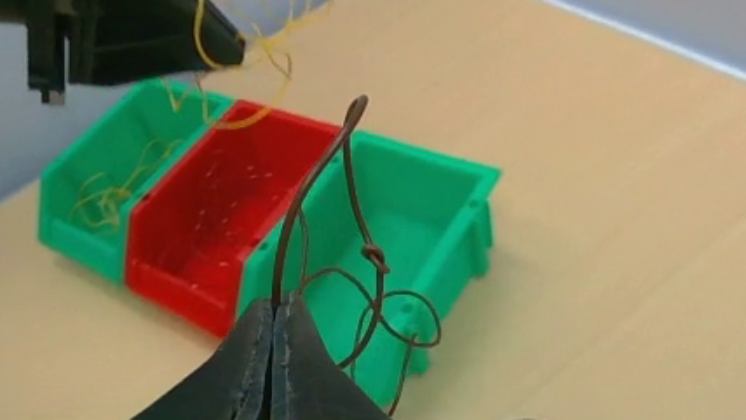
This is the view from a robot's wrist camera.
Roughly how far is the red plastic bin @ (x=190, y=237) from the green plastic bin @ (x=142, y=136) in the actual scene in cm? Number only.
14
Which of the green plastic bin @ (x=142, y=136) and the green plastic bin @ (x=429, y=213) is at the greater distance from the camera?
green plastic bin @ (x=142, y=136)
